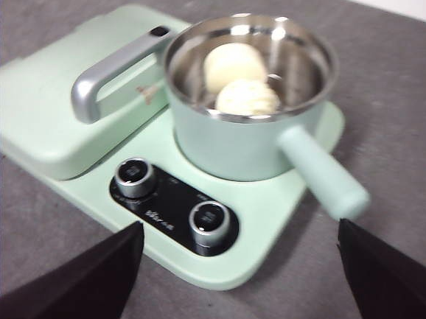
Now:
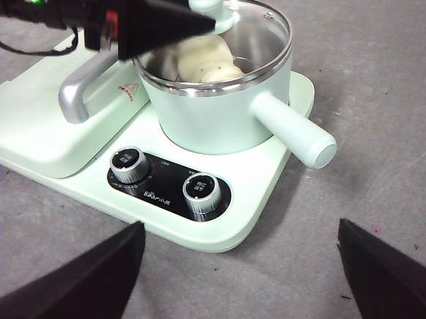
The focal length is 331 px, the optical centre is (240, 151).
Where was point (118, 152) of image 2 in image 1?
[125, 162]
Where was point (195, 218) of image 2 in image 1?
[197, 250]
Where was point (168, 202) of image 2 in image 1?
[171, 227]
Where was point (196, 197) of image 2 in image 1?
[202, 229]
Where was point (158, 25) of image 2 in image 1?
moved
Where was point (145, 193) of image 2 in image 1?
[147, 212]
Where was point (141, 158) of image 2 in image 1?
[149, 174]
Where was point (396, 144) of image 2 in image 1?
[419, 194]
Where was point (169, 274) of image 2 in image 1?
[160, 302]
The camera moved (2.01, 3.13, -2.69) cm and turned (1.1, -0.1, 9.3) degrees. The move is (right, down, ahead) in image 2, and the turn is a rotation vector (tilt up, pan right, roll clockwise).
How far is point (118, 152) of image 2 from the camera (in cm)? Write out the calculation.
Same point in image 1: (125, 162)
Lens distortion: small
Without the rotation = (125, 162) rotated by (-1.1, 0.1, -9.3) degrees = (129, 187)
Parallax in y = 187 − 152 = 35 px
Pixels from centre = 187 − 151 = 36 px
Depth = (focal length × move down − pixels from centre × move ahead) / parallax = (331 × 3.13 − 36 × (-2.69)) / 35 = (1036.03 − (-96.84)) / 35 = 1132.87 / 35 = 32.4 cm
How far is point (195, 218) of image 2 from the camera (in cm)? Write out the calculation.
Same point in image 1: (197, 250)
Lens distortion: small
Without the rotation = (197, 250) rotated by (-1.1, 0.1, -9.3) degrees = (215, 263)
Parallax in y = 263 − 218 = 45 px
Pixels from centre = 263 − 151 = 112 px
Depth = (focal length × move down − pixels from centre × move ahead) / parallax = (331 × 3.13 − 112 × (-2.69)) / 45 = (1036.03 − (-301.28)) / 45 = 1337.31 / 45 = 29.7 cm
